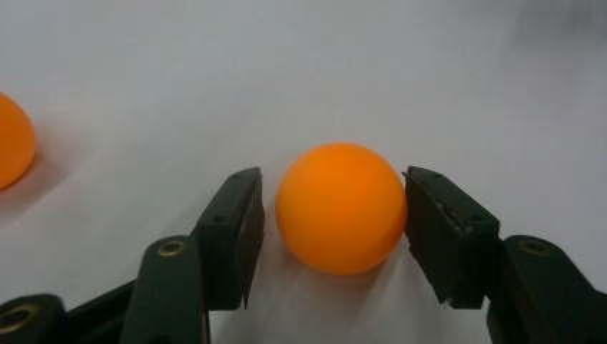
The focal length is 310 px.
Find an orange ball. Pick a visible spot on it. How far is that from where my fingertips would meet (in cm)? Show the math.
Where the fingertips would meet: at (330, 192), depth ≈ 11.4 cm
Orange ball: at (340, 197), depth ≈ 8.5 cm
Forward = object depth - fingertip depth = 8.5 - 11.4 = -2.9 cm
Right of the fingertips ≈ 0.0 cm
Down from the fingertips ≈ -0.1 cm
Straight-line distance = √(forward² + right² + down²) = √((-2.9)² + 0.0² + (-0.1)²) = 2.9 cm
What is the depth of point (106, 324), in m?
0.060
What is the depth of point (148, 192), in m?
0.119
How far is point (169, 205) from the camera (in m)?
0.116
